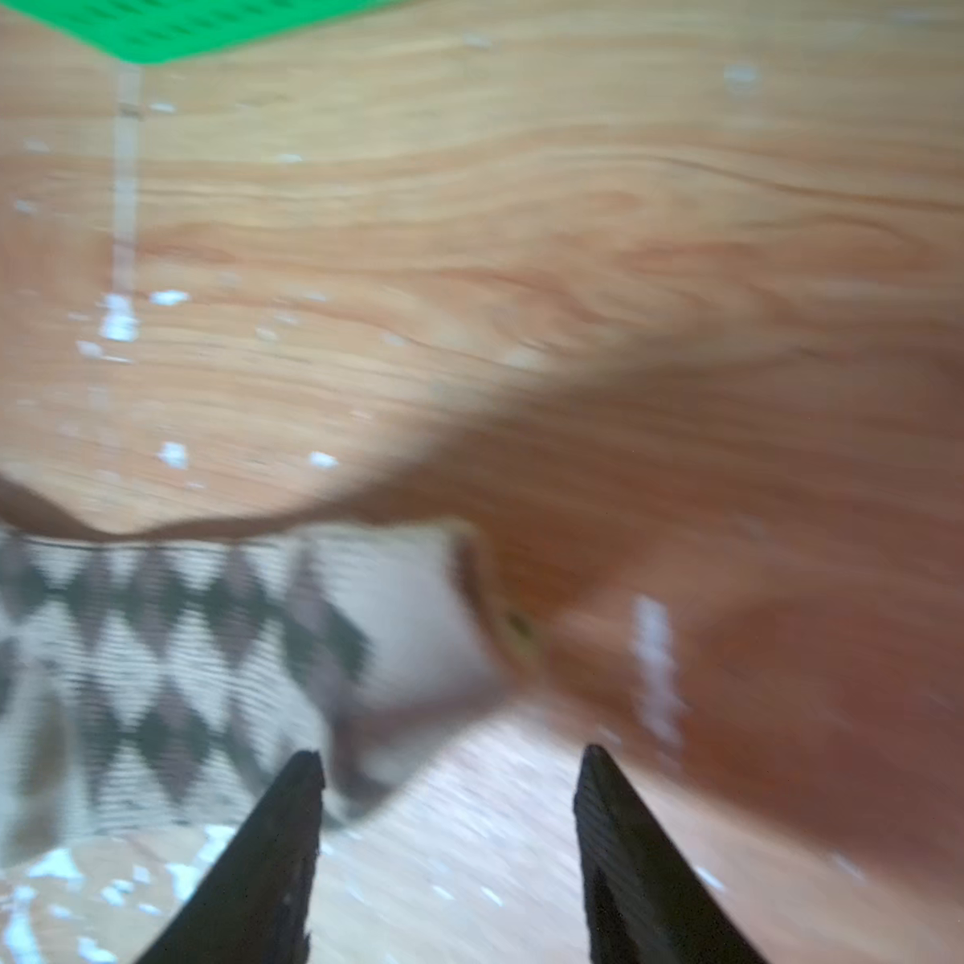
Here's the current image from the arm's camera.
[request] how far forward along the gripper's pointing direction is the argyle sock relative to the finger tips
[reply] 51 mm.
[request] Does the argyle sock lie left or right of the jaws?
[reply] Left.
